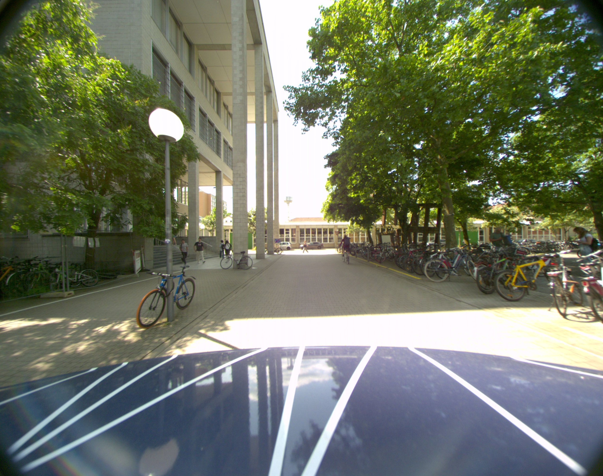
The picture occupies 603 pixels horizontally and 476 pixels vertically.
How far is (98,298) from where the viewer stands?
243 inches

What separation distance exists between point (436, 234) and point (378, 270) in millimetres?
10866

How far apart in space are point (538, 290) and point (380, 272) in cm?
603

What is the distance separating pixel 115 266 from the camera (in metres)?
11.3

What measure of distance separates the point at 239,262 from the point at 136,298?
17.5 feet

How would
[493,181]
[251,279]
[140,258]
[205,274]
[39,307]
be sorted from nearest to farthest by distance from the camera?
1. [39,307]
2. [251,279]
3. [205,274]
4. [140,258]
5. [493,181]

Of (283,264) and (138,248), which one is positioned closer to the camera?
(138,248)

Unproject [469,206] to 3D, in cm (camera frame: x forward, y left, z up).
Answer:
(1379, -1089, 224)

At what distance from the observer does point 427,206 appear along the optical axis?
1706 cm

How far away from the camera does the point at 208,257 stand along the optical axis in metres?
19.6

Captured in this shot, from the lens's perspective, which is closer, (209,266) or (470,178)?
(209,266)

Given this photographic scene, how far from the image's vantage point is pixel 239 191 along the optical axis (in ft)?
36.8

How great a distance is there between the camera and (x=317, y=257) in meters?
19.0

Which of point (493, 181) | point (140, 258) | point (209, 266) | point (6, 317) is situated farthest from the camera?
point (493, 181)

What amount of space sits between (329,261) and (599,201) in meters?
13.0

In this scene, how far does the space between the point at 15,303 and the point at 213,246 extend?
1640 cm

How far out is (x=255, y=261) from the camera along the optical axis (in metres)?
15.7

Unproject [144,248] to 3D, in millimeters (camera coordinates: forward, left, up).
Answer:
(11354, 8484, -446)

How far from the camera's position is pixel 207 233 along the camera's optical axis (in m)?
44.4

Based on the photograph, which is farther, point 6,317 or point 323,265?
point 323,265

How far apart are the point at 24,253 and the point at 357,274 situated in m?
17.5

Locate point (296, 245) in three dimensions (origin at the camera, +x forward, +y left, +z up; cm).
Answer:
(4312, 124, -97)

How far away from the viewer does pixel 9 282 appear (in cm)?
600
